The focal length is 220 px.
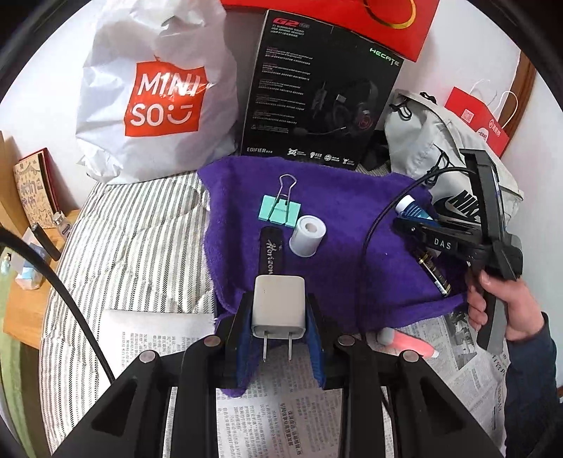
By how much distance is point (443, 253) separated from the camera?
0.260 metres

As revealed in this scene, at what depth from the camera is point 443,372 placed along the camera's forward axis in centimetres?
16.0

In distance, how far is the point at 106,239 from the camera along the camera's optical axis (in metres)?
0.186

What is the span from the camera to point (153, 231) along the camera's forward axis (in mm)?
206

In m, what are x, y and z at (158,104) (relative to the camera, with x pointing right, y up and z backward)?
(-0.119, 0.140, -0.158)

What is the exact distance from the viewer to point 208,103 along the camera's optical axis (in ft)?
0.596

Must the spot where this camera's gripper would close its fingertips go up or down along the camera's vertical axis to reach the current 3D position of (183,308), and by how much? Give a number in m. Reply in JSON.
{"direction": "down", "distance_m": 0.020}

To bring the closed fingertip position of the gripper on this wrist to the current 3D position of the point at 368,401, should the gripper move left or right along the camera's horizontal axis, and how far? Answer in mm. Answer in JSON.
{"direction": "right", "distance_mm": 27}

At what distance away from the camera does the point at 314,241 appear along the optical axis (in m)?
0.200

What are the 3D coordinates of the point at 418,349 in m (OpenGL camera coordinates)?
(0.143, -0.107, -0.166)

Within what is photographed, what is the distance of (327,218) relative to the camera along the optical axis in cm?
26.0

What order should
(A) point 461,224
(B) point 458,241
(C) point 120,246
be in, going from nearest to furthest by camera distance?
(B) point 458,241, (C) point 120,246, (A) point 461,224

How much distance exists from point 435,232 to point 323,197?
0.154m

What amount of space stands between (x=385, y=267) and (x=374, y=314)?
0.066 metres

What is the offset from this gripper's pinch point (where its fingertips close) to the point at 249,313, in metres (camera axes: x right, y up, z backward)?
(-0.014, 0.001, 0.029)

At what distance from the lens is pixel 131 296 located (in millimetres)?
159

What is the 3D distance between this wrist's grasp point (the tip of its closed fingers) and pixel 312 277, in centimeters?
8.2

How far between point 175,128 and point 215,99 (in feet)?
0.172

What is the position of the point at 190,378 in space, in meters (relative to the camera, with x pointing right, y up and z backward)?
(-0.028, -0.043, -0.056)

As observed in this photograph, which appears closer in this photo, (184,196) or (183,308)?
(183,308)

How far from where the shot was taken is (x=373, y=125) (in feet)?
0.955

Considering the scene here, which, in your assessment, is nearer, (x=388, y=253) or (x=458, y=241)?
(x=458, y=241)

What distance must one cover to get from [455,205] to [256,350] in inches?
15.83

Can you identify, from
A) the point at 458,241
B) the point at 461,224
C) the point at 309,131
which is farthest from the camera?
the point at 309,131

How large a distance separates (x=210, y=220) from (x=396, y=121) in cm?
37.6

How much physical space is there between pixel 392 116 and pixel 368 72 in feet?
0.446
